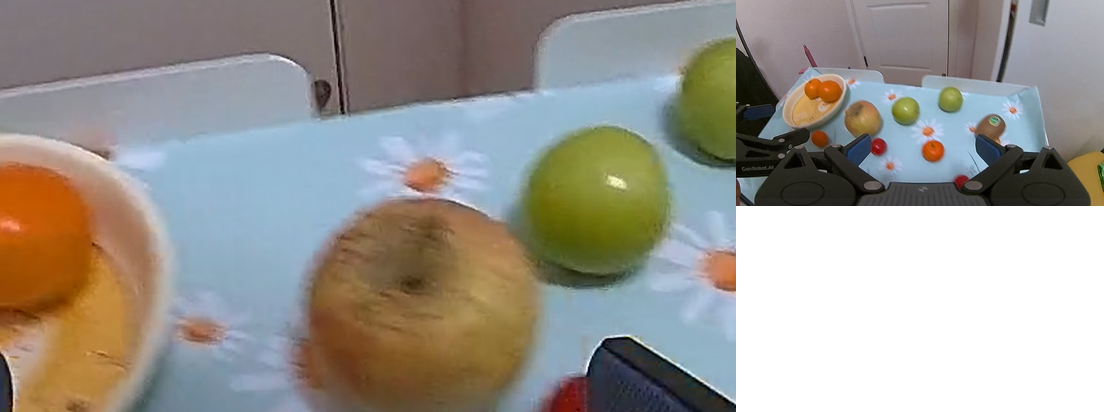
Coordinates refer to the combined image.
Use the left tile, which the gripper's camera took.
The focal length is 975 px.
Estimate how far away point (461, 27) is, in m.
1.460
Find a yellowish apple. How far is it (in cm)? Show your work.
Position in the image: (423, 314)
Edges: (304, 292), (537, 336)
Size in pixels = sqrt((537 - 304)^2 + (336 - 292)^2) = 237 px
Actual size: about 7.2 cm
Depth = focal length * actual size / size in pixels = 975 * 7.2 / 237 = 29.6 cm
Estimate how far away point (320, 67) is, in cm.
147.3
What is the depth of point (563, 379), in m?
0.315
